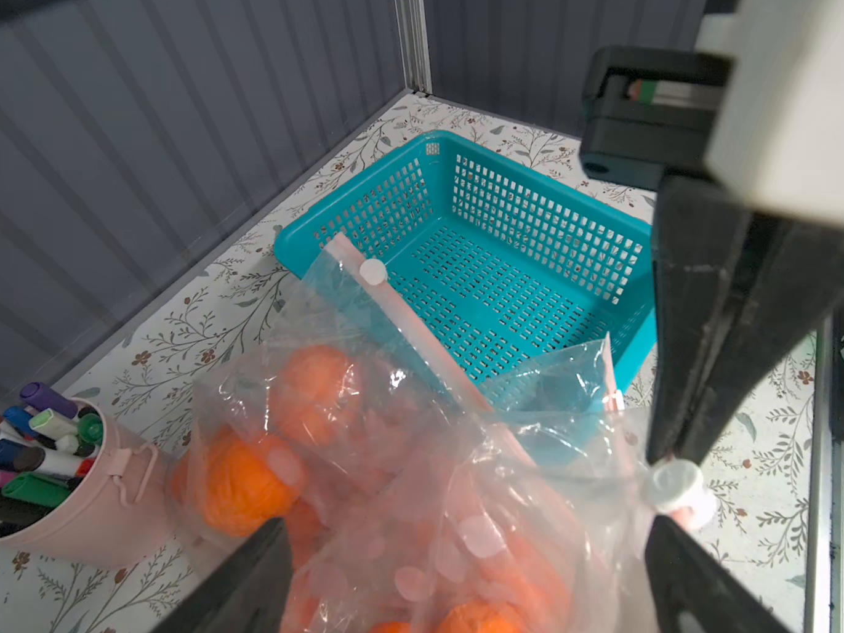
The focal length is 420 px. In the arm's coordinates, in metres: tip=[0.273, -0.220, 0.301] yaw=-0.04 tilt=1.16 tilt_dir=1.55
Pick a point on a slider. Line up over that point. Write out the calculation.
Slider: at (676, 486)
Spot straight below the gripper: (482, 614)
Error right in the image ≈ 0.061 m
Error up in the image ≈ 0.017 m
Image right, in the arm's axes = (cos(yaw), sin(yaw)) = (cos(-0.04), sin(-0.04)) = (0.999, -0.040)
Image up, in the arm's axes = (-sin(yaw), cos(yaw)) = (0.040, 0.999)
Move = error right · image right + error up · image up = 0.061 · (0.999, -0.040) + 0.017 · (0.040, 0.999) = (0.062, 0.015) m
Goal = tip + move = (0.273, -0.220) + (0.062, 0.015) = (0.335, -0.205) m
Length of the move = √(0.062² + 0.015²) = 0.064 m
Lined up before moving (within 0.02 m)? 0.064 ≥ 0.02, so no
